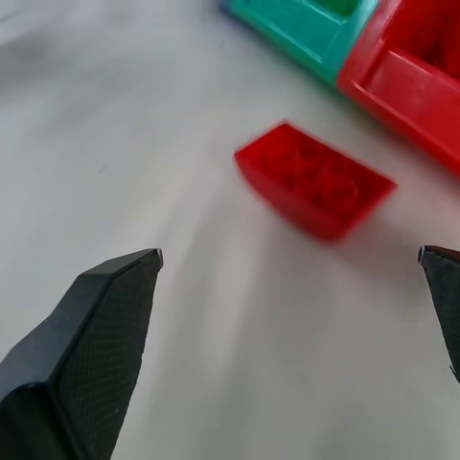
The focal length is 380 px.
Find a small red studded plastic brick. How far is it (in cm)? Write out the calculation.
Location: (312, 188)
Endpoints: (288, 219), (328, 146)
Span in pixels = √((328 - 288)² + (219 - 146)²) = 83 px
Physical span ≈ 3.5 cm
Distance = focal length × physical span / span in pixels = 380 × 3.5 / 83 = 16.0 cm
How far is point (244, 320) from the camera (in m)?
0.137
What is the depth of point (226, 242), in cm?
16.0
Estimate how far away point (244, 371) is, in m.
0.125
